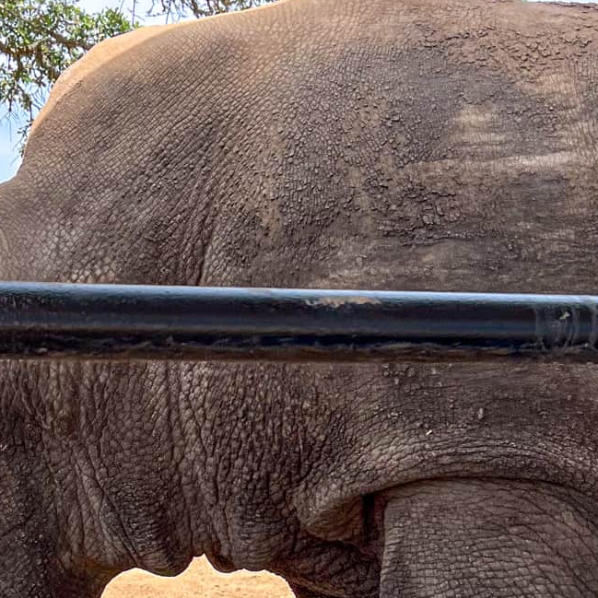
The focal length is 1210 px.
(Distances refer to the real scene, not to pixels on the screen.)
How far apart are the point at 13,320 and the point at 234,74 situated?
7.47 feet

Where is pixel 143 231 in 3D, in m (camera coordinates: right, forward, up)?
(-0.40, 3.16, 0.17)

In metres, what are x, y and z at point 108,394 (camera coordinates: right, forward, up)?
(-0.49, 3.09, -0.24)

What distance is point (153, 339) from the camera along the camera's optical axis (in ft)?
3.61

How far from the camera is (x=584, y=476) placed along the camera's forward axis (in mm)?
2660

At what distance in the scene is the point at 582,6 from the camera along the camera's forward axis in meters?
3.25

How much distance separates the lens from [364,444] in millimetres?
2733

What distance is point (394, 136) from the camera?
290 centimetres

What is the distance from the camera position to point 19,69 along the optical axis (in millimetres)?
11992

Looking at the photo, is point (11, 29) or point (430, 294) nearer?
point (430, 294)

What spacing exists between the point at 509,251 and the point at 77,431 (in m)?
1.18

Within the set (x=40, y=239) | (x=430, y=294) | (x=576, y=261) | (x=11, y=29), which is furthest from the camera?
(x=11, y=29)

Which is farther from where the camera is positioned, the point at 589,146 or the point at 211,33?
the point at 211,33

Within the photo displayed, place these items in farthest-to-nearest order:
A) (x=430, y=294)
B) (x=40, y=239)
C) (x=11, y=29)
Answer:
(x=11, y=29)
(x=40, y=239)
(x=430, y=294)

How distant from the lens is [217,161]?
314cm

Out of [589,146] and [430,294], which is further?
[589,146]

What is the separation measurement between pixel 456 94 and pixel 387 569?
1103mm

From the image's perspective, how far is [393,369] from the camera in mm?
2690

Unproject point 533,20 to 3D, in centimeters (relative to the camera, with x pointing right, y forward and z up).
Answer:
(55, 312, 66)

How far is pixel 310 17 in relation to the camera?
10.9 ft

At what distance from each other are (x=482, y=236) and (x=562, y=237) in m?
0.17

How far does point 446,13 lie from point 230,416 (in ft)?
3.74

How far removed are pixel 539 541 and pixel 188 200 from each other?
1.22 metres
